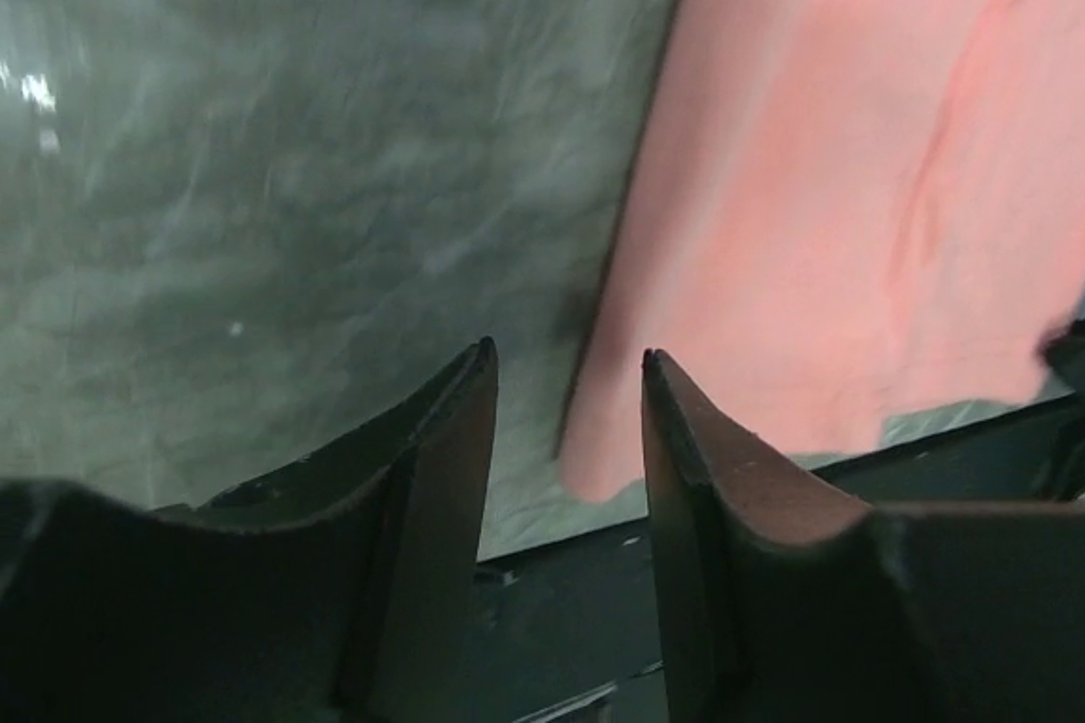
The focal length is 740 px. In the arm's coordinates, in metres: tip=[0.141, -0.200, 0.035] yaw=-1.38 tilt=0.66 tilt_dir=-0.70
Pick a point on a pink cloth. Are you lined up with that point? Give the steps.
Pink cloth: pixel (936, 38)
Spot straight below the gripper: (511, 304)
Offset right in the image ≈ 0.128 m
Offset up in the image ≈ 0.050 m
Image right, in the arm's axes = (cos(yaw), sin(yaw)) = (cos(-1.38), sin(-1.38)) = (0.190, -0.982)
Image up, in the arm's axes = (-sin(yaw), cos(yaw)) = (0.982, 0.190)
Move = offset right · image right + offset up · image up = 0.128 · (0.190, -0.982) + 0.050 · (0.982, 0.190) = (0.073, -0.116) m
New position = tip + move = (0.141, -0.200) + (0.073, -0.116) = (0.214, -0.316) m
Distance to move = √(0.073² + (-0.116)²) = 0.137 m
Lined up (within 0.02 m)? 0.137 ≥ 0.02, so no
